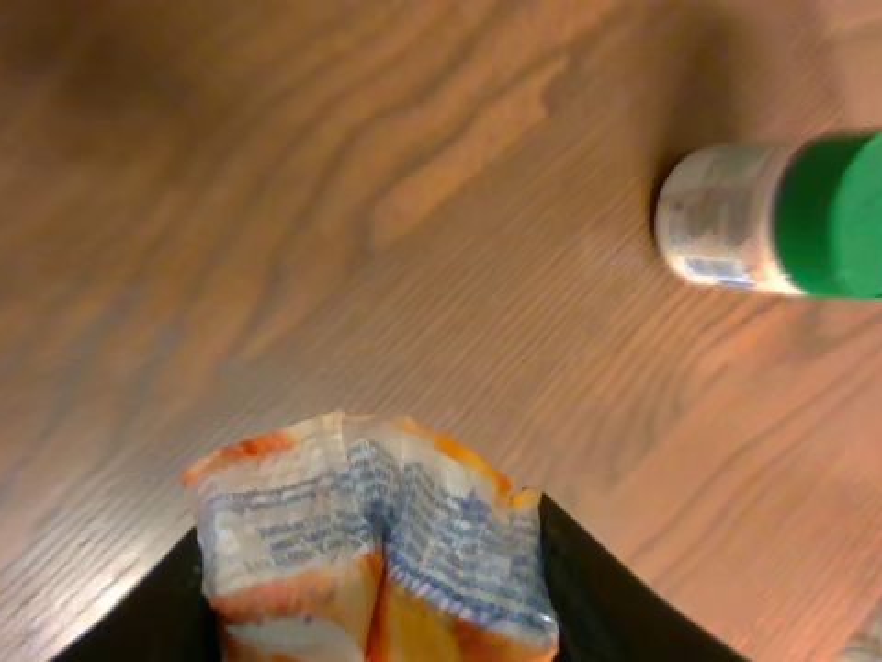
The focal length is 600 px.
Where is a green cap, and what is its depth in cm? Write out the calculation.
Pixel: (859, 201)
Edges: (859, 135), (859, 298)
Apparent size = 298 - 135 = 163 px
Physical size ~ 6.1 cm
Distance = focal length * physical size / apparent size = 600 * 6.1 / 163 = 22.5 cm
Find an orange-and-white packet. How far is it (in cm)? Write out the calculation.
Pixel: (368, 532)
Edges: (199, 537), (539, 537)
Apparent size = 539 - 199 = 340 px
Physical size ~ 4.4 cm
Distance = focal length * physical size / apparent size = 600 * 4.4 / 340 = 7.8 cm
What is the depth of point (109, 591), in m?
0.224
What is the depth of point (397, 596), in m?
0.071
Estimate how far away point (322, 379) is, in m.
0.243
